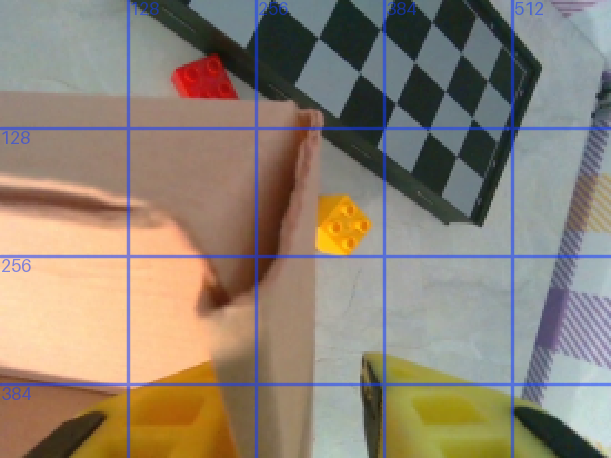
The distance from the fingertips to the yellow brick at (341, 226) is seven inches.
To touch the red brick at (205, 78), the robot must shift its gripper three inches left, two inches up and eight inches forward.
